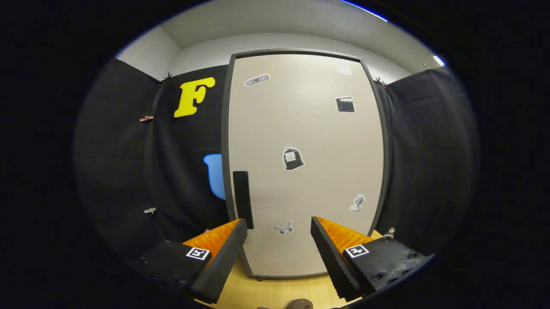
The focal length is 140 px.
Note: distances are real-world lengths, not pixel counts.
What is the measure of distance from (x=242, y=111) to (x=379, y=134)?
13.03 inches

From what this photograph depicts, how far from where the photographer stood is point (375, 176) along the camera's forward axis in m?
0.272

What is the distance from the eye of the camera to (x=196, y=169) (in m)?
0.740

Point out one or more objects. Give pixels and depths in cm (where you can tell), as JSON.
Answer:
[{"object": "dark vertical handle", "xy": [242, 199], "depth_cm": 30.9}, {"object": "shoe cabinet", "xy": [304, 128], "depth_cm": 28.8}, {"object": "light wooden floor", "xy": [275, 290]}, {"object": "small metal fitting", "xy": [390, 233]}]

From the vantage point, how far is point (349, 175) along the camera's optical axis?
28.1 cm

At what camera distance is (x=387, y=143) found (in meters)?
0.261

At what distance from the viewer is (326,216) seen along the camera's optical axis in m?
0.291

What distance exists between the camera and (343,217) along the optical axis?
287 mm

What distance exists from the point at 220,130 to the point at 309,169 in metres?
0.657

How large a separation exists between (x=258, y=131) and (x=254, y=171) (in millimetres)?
102

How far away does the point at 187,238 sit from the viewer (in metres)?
0.711

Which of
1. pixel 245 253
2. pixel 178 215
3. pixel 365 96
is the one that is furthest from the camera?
pixel 178 215

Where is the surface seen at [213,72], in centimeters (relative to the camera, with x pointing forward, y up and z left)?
(74.1, 72.0, 46.6)

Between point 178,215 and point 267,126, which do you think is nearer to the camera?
point 267,126

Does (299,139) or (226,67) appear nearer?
(299,139)

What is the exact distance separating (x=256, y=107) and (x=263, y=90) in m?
0.054

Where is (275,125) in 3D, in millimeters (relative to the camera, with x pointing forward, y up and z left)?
(295, 84, 7)

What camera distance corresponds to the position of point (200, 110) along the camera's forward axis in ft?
2.425
